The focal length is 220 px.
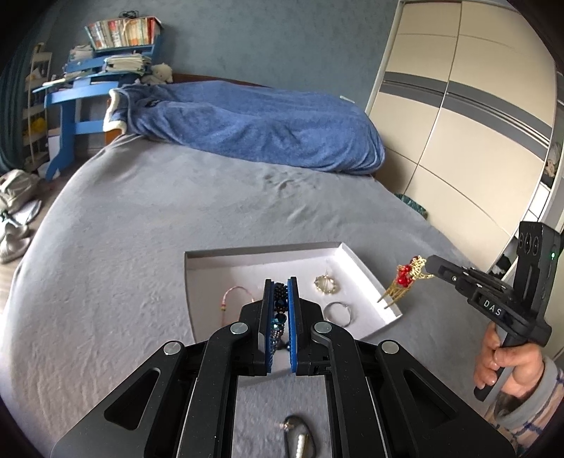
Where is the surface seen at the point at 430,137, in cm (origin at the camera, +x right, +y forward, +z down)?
(109.3, 122.0, -70.8)

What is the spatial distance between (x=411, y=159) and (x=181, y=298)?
1.746m

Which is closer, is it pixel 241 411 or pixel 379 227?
pixel 241 411

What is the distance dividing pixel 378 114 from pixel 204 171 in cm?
183.8

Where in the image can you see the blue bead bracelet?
(278, 310)

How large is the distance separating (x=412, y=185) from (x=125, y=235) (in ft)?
5.675

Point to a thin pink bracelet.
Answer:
(229, 299)

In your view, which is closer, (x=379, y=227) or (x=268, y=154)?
(x=379, y=227)

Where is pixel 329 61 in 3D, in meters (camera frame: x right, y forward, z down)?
(0.408, 1.414, -1.477)

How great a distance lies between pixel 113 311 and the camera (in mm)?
201

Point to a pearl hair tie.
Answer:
[300,440]

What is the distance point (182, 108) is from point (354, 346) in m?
1.022

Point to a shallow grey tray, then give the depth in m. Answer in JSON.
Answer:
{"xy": [366, 273], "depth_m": 0.366}

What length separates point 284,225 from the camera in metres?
0.492

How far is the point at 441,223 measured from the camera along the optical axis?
1194 millimetres

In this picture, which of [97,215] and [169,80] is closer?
[97,215]

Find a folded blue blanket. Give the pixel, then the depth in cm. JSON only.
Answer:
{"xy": [254, 127], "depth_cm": 86.8}

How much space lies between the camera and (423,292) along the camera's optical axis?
1.336ft

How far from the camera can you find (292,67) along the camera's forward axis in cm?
138.1

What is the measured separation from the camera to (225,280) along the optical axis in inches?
12.15

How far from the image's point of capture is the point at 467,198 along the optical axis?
3.245 ft

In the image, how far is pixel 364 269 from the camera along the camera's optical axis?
14.65 inches

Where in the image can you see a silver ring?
(338, 311)
